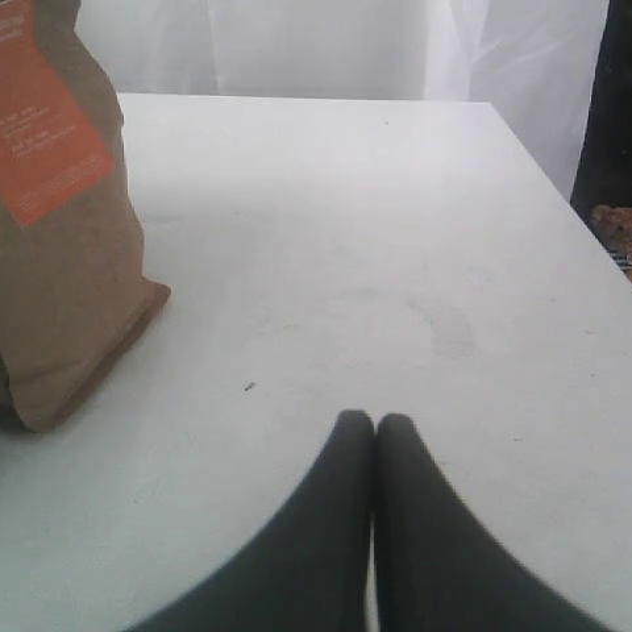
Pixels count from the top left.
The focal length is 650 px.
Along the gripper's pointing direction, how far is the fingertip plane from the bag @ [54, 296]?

18.3 cm.

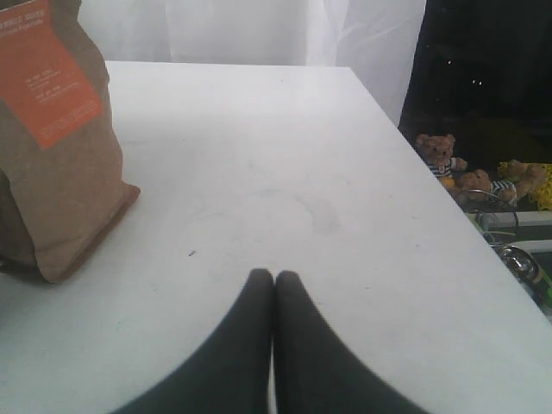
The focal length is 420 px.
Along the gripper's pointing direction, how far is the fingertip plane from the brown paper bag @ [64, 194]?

18.3 cm.

